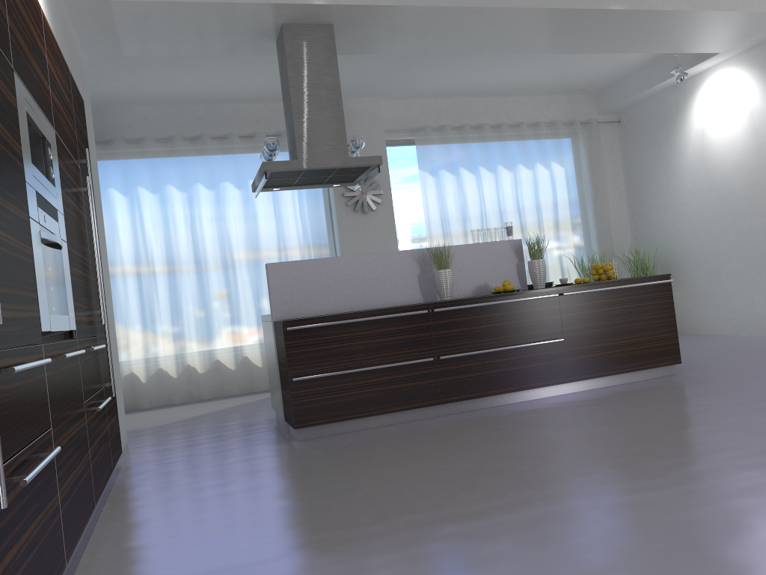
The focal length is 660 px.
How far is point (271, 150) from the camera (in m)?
5.32
